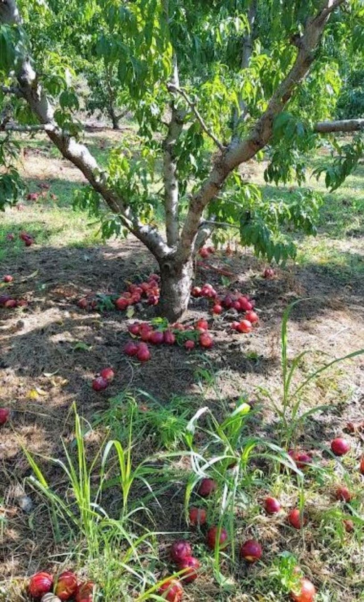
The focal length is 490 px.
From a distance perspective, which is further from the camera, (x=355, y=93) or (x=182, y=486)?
(x=355, y=93)

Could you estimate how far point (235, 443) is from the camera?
2207 millimetres

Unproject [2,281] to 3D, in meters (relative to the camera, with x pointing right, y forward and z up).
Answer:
(-1.58, 4.29, 0.17)

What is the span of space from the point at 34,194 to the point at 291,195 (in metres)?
3.97

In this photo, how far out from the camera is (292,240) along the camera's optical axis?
19.1ft

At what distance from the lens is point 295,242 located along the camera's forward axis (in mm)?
5777

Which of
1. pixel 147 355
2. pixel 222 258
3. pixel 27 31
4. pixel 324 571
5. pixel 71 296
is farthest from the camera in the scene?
pixel 27 31

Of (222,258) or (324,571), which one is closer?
(324,571)

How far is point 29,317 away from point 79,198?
98 centimetres

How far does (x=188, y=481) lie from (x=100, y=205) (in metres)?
5.61

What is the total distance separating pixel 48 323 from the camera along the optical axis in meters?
3.57

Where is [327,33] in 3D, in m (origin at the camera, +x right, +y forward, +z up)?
(1.00, 3.36, 1.85)

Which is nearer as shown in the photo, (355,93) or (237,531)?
(237,531)

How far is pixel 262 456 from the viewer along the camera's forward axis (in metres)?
2.49

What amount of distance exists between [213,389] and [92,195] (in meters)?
1.61

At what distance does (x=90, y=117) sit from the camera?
52.1ft

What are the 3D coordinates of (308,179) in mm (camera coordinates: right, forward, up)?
(2399, 9258, 2306)

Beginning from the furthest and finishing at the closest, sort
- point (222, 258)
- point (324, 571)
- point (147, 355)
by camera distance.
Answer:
point (222, 258) → point (147, 355) → point (324, 571)

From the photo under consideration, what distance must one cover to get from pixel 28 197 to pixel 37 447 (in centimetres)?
515

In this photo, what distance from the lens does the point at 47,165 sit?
8.91m

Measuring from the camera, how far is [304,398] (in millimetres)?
2926

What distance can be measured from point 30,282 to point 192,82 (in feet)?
17.0

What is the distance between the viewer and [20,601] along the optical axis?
1839 mm
